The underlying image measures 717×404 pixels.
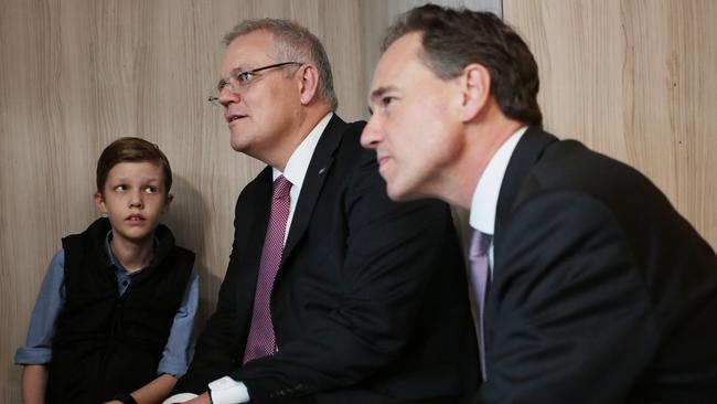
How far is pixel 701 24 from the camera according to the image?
1681 mm

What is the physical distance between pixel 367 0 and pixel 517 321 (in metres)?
1.72

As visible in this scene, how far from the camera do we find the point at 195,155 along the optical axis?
7.97 ft

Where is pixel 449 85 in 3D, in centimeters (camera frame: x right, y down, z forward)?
(13, -17, 117)

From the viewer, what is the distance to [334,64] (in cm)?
250

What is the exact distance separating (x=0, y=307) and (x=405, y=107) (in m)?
1.61

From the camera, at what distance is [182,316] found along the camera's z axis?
2176 mm

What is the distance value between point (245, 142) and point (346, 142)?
0.26 metres

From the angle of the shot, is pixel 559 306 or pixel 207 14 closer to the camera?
pixel 559 306

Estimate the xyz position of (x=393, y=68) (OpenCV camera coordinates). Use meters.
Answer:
(0.05, -0.20, 1.23)

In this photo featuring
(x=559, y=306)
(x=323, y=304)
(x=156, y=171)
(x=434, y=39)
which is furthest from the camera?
(x=156, y=171)

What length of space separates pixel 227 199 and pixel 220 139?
0.60ft

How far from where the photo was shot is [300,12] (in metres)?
2.47

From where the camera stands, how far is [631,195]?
0.93m

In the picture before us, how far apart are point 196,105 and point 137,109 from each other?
6.9 inches

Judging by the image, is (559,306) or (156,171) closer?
(559,306)

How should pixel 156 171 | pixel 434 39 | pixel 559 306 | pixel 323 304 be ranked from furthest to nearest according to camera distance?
pixel 156 171 → pixel 323 304 → pixel 434 39 → pixel 559 306

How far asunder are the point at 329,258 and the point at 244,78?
1.71 ft

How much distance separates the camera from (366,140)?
1.27m

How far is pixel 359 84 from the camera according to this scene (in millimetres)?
2516

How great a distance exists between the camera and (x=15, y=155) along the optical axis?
2.31m

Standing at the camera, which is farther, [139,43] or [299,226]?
[139,43]

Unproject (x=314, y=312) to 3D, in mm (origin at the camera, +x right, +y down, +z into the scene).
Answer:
(-86, 218, 1579)
